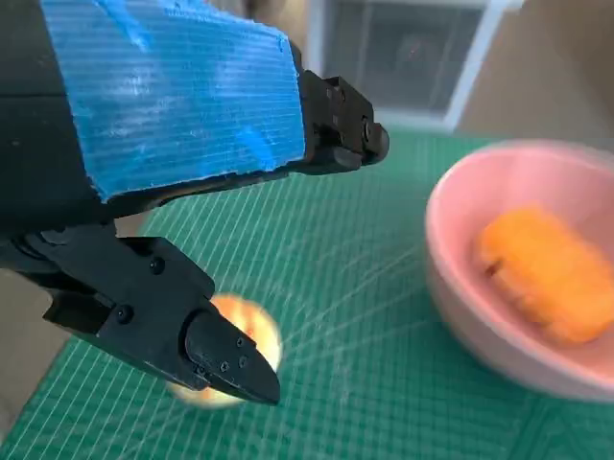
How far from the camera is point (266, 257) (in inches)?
13.27

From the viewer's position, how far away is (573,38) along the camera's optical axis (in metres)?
2.122

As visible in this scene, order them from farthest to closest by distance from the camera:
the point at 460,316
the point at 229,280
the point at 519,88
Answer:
the point at 519,88 > the point at 229,280 > the point at 460,316

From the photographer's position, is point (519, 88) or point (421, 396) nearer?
point (421, 396)

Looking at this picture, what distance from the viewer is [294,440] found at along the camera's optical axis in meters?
0.247

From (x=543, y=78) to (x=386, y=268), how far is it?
203.2 cm

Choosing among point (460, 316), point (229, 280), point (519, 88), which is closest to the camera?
point (460, 316)

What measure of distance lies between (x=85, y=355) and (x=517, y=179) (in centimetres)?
37.5

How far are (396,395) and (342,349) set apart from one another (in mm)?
50

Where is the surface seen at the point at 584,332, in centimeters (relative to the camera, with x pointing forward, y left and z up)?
(24.5, -18.3, -6.6)

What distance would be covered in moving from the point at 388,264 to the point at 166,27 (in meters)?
0.298

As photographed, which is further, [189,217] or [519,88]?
[519,88]

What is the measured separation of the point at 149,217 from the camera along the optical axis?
0.362 metres

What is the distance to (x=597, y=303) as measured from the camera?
0.249 m

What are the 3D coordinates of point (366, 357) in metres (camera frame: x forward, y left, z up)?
(0.283, -0.046, -0.095)

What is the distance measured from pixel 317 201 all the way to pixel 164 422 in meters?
0.231

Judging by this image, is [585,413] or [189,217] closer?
[585,413]

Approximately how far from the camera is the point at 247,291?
1.034ft

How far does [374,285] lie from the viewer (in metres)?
0.322

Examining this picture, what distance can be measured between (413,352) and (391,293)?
51mm

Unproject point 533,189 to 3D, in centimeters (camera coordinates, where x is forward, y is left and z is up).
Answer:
(32.7, -20.0, 3.8)

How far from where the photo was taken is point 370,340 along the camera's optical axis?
291 millimetres

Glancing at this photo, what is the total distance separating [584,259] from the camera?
0.879ft
